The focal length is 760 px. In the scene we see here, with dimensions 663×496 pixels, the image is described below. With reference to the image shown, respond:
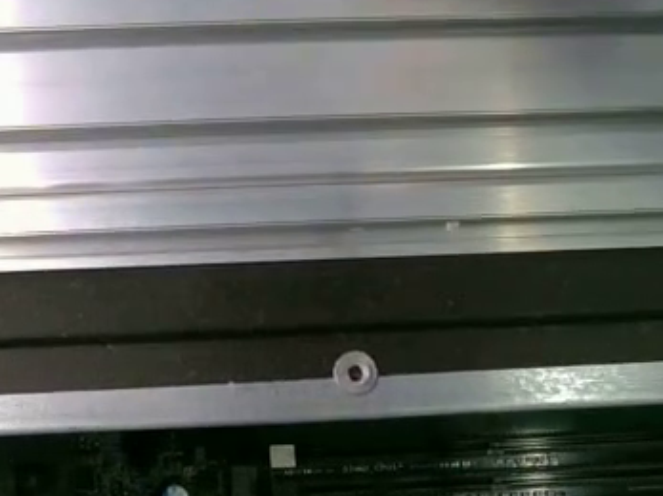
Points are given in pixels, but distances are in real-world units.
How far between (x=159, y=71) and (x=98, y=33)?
28 mm

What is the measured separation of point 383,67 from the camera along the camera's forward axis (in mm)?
290

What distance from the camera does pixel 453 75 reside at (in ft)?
0.96

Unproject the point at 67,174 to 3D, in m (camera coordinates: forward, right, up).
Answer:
(0.267, -0.095, 0.027)

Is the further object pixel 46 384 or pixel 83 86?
pixel 83 86

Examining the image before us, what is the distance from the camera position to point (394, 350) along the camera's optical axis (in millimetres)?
88

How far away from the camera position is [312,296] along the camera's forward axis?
0.09 meters

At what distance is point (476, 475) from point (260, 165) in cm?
13.0

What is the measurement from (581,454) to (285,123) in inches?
5.95

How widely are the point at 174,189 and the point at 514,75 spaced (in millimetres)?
136

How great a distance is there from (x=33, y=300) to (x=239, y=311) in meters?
0.02

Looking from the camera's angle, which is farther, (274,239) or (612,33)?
(612,33)

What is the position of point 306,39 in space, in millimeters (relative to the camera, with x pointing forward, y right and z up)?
(290, -10, 79)

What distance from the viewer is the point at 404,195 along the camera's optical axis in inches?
11.05

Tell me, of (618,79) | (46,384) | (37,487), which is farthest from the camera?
(618,79)

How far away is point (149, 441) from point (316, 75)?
0.483ft

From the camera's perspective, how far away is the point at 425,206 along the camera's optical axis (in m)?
0.28

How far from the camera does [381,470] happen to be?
22.7 cm

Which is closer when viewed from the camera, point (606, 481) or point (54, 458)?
point (54, 458)

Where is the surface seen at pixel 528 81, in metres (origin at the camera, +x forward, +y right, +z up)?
(0.296, 0.074, 0.063)

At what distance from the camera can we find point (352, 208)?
277 mm

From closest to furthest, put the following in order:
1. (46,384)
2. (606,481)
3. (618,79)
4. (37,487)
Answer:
(46,384)
(37,487)
(606,481)
(618,79)

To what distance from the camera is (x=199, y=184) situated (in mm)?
272
